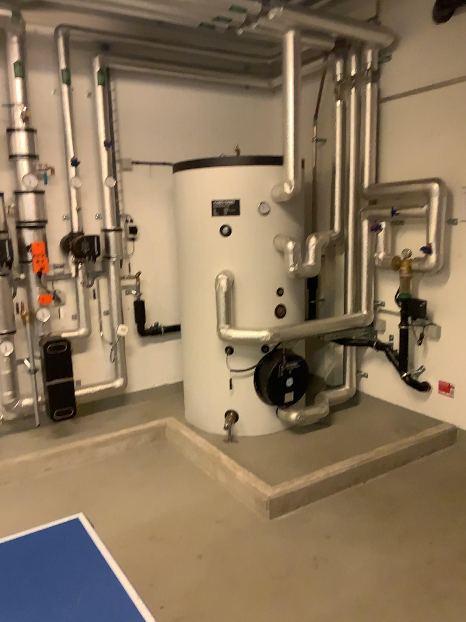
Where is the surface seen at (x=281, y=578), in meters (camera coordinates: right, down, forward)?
(0.22, 1.20, 2.27)

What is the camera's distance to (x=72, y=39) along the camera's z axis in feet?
12.3

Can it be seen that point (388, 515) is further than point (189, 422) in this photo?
No

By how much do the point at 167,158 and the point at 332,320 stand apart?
76.4 inches

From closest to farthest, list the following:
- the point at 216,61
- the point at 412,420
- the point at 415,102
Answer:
the point at 415,102 < the point at 412,420 < the point at 216,61

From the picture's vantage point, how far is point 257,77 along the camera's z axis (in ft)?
15.5

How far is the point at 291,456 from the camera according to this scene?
11.1 feet

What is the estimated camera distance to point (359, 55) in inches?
144

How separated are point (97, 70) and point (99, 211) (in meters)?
1.05

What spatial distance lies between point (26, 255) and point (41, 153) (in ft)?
2.48

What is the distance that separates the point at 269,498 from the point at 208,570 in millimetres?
556

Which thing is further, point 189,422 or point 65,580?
point 189,422

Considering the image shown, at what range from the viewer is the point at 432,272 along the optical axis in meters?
3.50

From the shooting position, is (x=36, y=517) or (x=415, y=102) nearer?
(x=36, y=517)

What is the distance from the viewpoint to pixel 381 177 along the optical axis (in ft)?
12.6

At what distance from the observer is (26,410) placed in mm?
3963

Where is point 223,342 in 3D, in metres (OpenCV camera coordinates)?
(-0.06, 0.27, 3.64)

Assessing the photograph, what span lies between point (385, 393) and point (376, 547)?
1684mm

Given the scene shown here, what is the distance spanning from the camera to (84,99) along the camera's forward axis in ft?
12.8

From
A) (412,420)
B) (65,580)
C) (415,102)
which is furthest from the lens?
(412,420)

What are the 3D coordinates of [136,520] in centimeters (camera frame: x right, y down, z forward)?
(-51, 115, 274)

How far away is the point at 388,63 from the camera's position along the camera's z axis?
12.1ft

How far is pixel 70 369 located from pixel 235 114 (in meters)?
2.63
